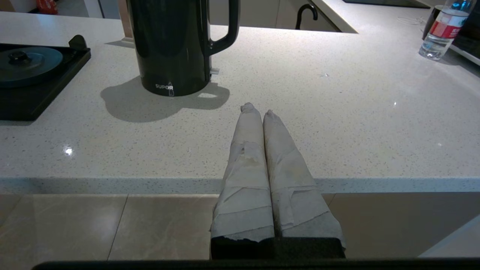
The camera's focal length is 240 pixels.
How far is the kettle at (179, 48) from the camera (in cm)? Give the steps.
Actual size ≈ 15.5 cm
Edge pixels: (135, 48), (226, 48)
Apparent size = 226 − 135 = 91 px
Depth = focal length × actual size / apparent size = 240 × 15.5 / 91 = 40.9 cm
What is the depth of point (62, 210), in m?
1.163
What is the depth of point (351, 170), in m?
0.338
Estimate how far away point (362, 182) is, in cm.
33.6
